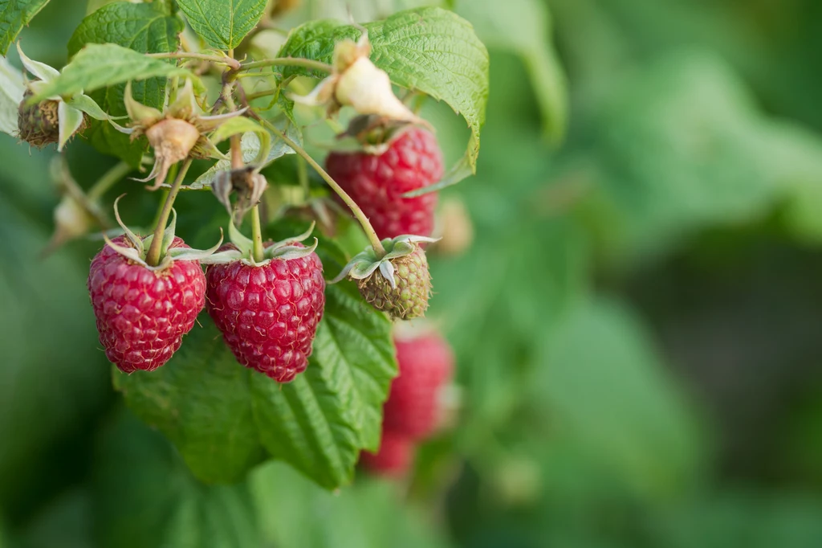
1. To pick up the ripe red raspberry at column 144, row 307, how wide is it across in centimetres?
1.7 cm.
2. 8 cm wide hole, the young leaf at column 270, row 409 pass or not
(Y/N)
Y.
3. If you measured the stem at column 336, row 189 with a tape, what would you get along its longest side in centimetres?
2.9 cm.
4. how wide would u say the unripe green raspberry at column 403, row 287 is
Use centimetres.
1.1 cm.
